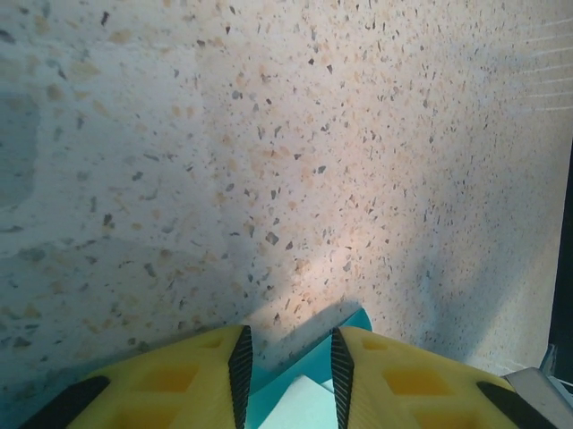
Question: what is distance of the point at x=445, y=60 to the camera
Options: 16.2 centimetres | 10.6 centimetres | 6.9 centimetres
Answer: 16.2 centimetres

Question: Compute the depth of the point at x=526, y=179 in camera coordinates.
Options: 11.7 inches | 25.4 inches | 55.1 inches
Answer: 11.7 inches

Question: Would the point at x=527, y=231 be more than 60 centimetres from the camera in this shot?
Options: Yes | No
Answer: No

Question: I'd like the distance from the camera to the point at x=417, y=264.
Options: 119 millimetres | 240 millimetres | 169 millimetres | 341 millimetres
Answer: 169 millimetres

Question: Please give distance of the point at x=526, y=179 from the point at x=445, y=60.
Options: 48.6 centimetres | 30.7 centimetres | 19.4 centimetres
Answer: 19.4 centimetres

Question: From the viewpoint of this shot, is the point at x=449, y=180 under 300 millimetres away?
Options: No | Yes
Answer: Yes

